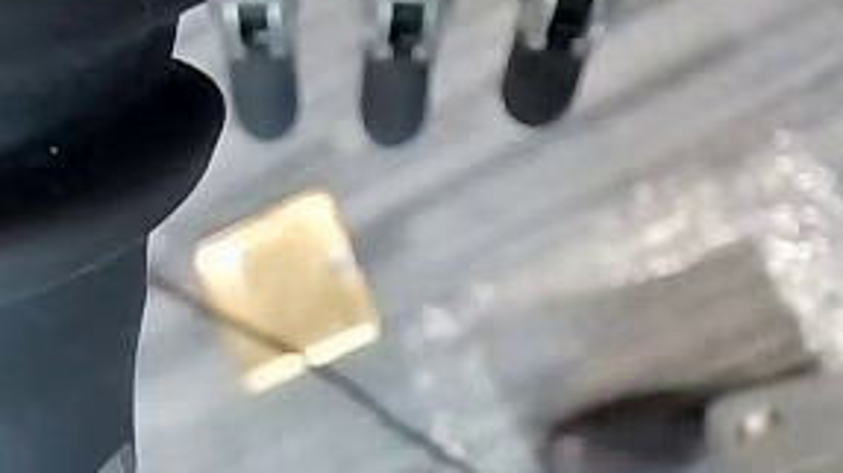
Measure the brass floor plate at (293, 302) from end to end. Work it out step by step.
True size ≈ 12.5 cm
Edges: (255, 217), (320, 362)
Size in pixels = √((320 − 255)² + (362 − 217)²) = 159 px
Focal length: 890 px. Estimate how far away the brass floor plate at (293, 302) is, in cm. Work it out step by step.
Depth = focal length × true size ÷ size in pixels = 890 × 12.5 ÷ 159 = 70.0 cm
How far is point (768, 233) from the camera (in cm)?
61.4
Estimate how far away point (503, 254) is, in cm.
64.9
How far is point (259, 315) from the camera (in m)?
0.690
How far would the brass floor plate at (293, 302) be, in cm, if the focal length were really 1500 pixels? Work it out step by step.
Depth = focal length × true size ÷ size in pixels = 1500 × 12.5 ÷ 159 = 117.9 cm
